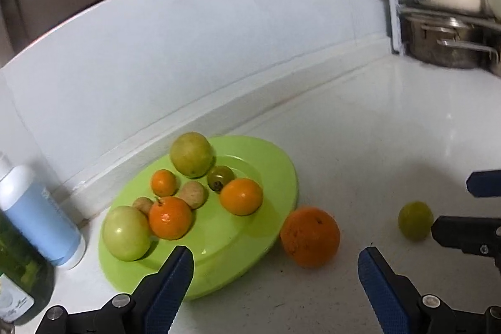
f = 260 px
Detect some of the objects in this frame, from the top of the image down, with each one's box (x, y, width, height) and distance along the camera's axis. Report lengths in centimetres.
stainless steel pot: [406, 14, 77, 54]; 40.4 cm
light green round fruit: [169, 132, 45, 47]; 26.4 cm
green plate: [98, 136, 199, 163]; 20.6 cm
small green fruit: [207, 166, 28, 27]; 24.7 cm
orange fruit: [151, 169, 26, 28]; 26.1 cm
orange fruit: [219, 178, 44, 38]; 21.2 cm
orange fruit: [149, 196, 44, 44]; 20.8 cm
light green round fruit: [398, 201, 36, 40]; 16.5 cm
orange fruit: [280, 206, 60, 62]; 16.2 cm
light green round fruit: [102, 206, 49, 55]; 19.0 cm

